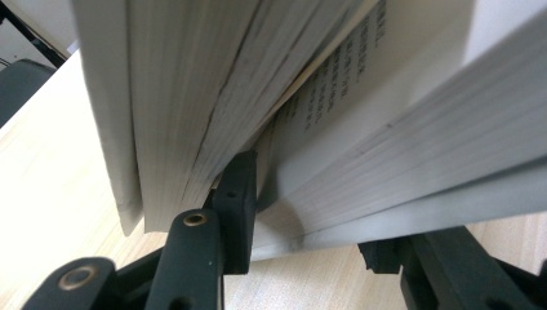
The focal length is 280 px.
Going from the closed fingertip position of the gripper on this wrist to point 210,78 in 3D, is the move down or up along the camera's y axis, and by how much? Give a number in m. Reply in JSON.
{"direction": "up", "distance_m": 0.029}

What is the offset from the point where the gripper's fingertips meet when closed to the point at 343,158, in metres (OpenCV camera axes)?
(0.006, -0.007, -0.052)

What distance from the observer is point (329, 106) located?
0.07m

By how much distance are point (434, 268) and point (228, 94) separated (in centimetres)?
6.8

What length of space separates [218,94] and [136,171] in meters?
0.06

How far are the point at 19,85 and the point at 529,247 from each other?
1124mm

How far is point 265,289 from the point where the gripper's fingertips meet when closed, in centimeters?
10.8

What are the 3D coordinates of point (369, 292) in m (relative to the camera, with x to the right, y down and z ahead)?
(0.057, 0.082, 0.167)

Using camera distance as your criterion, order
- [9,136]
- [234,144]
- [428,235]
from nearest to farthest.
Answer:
1. [428,235]
2. [234,144]
3. [9,136]

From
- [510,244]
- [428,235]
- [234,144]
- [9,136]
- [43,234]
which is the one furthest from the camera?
[9,136]

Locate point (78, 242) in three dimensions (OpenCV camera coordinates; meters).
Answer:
(-0.169, 0.075, 0.240)

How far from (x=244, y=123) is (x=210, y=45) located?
3.0 centimetres

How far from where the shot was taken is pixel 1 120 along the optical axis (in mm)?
746

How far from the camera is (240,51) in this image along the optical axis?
0.239 ft

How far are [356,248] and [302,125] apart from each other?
12.4cm

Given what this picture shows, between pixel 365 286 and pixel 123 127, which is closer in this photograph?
pixel 123 127

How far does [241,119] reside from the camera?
9.3 cm

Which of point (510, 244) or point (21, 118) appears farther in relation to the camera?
point (21, 118)

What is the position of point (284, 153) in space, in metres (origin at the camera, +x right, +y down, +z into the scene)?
(0.004, -0.001, 0.095)

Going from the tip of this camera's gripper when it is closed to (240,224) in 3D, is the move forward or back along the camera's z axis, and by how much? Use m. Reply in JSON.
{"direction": "back", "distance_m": 0.038}

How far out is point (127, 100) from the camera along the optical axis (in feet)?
0.22

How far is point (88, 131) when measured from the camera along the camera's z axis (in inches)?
12.06

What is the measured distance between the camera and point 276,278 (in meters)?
0.18

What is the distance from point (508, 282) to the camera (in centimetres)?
5.0

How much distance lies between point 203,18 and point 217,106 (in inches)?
1.14

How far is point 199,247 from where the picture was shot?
61 millimetres

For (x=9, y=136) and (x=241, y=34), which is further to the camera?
(x=9, y=136)
